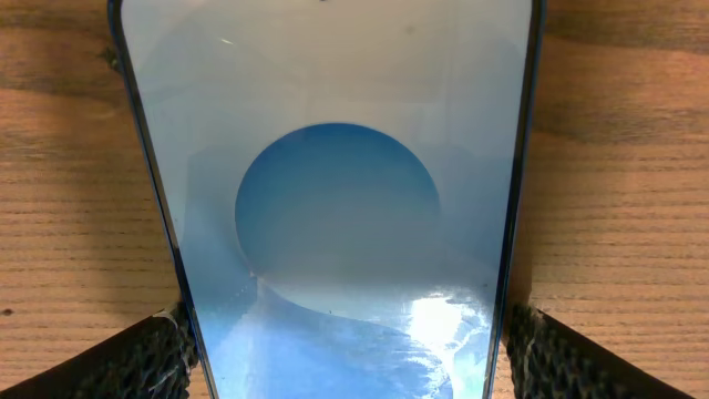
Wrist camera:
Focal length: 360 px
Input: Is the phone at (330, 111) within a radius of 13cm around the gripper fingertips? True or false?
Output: true
